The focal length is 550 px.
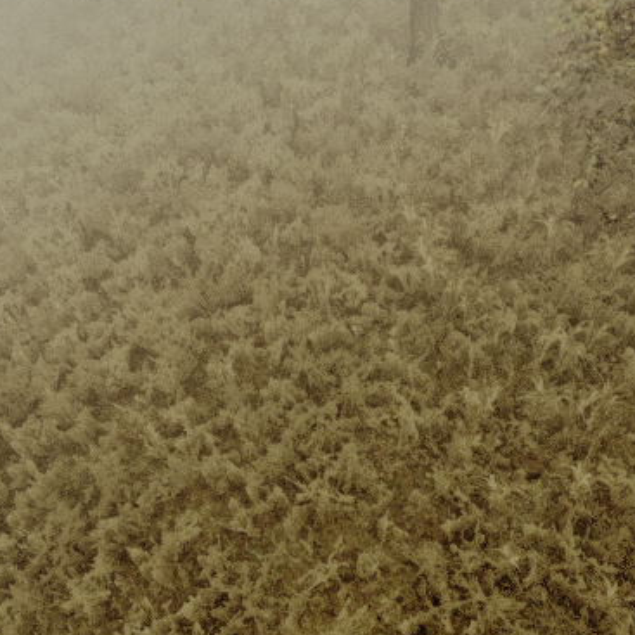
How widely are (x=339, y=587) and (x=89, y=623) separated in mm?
2261

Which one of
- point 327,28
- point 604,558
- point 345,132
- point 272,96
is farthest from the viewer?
point 327,28

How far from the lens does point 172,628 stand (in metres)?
4.91

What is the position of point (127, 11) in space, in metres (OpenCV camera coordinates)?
(-4.41, -7.04, 12.39)

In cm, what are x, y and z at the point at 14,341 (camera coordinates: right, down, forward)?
(-396, 32, 688)

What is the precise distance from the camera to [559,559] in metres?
4.94

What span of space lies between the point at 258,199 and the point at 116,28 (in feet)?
23.4

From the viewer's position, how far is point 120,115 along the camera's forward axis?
8943mm

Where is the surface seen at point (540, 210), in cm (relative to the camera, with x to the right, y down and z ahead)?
(253, -124, 666)

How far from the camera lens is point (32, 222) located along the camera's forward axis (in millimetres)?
8092

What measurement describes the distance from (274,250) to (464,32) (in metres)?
5.25

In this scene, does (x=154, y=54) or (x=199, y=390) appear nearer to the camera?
(x=199, y=390)

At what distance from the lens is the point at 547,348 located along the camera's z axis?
579 centimetres

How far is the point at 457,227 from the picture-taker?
720 centimetres

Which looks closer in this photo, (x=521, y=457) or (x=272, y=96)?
(x=521, y=457)

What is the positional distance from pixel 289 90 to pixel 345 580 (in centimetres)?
723

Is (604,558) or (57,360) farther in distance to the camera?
(57,360)

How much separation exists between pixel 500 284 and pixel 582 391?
183 cm

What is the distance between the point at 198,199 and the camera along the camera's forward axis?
25.1 feet

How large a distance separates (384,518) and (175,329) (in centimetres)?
318

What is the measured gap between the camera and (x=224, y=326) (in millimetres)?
6711

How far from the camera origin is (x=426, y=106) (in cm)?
850

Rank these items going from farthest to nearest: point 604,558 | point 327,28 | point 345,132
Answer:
point 327,28 > point 345,132 > point 604,558
